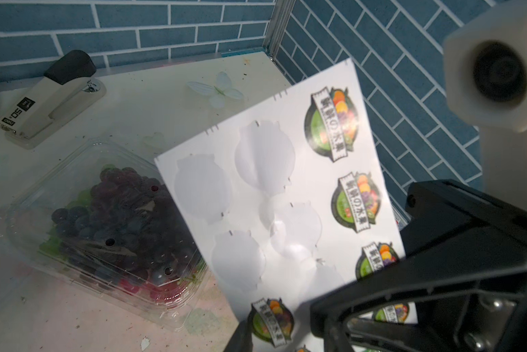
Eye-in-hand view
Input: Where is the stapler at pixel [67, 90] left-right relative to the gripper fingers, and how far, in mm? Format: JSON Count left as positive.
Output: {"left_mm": 317}
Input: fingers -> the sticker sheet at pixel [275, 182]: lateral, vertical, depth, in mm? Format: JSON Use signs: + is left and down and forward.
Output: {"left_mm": 5, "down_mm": -52, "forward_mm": 16}
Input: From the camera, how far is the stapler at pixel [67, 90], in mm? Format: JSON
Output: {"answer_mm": 330}
